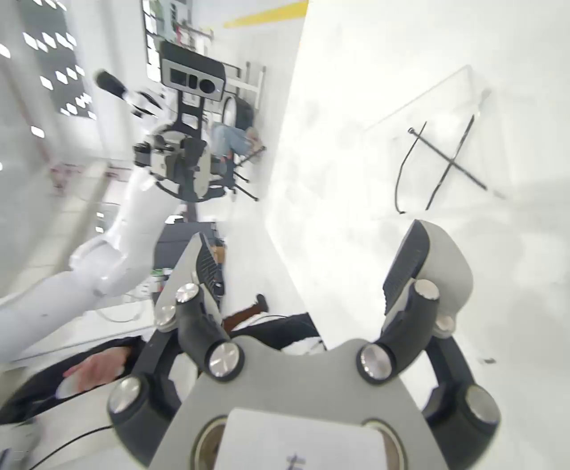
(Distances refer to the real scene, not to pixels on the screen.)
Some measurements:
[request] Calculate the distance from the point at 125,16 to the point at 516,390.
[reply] 6838mm
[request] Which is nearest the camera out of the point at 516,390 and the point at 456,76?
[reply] the point at 516,390
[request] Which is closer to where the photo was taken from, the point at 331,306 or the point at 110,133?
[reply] the point at 331,306
